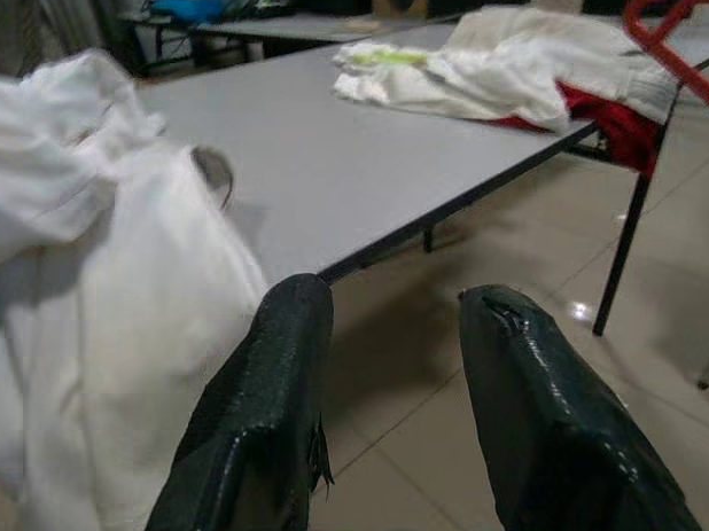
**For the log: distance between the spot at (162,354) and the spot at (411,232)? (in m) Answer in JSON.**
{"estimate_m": 0.21}

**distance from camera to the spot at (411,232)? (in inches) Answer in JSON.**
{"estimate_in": 15}

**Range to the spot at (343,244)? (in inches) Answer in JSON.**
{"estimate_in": 14}

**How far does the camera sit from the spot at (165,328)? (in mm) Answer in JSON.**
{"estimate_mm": 269}

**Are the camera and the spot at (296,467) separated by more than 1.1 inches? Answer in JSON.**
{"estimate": true}

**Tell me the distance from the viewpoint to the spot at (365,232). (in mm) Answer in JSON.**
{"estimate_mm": 363}

